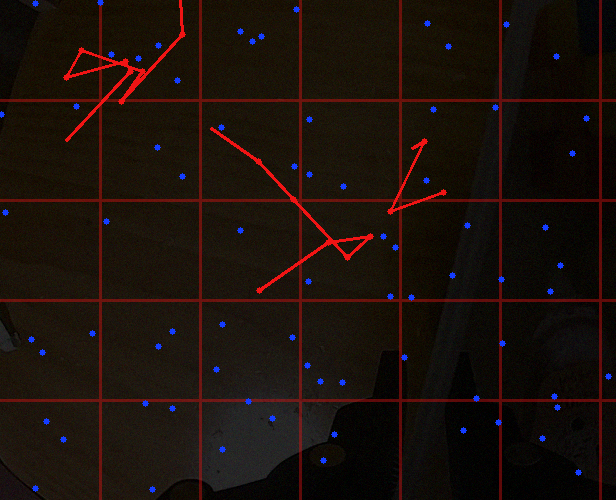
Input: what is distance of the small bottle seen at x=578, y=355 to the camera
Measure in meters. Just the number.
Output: 0.154
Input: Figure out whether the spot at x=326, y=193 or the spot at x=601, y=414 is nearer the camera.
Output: spot at x=601, y=414
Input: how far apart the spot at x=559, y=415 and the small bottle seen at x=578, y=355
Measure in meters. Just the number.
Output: 0.026
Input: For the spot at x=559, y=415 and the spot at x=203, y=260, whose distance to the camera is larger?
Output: spot at x=203, y=260
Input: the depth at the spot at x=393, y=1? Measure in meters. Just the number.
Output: 0.197
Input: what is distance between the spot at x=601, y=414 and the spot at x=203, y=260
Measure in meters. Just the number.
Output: 0.196
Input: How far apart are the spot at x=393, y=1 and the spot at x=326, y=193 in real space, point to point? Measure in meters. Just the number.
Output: 0.100
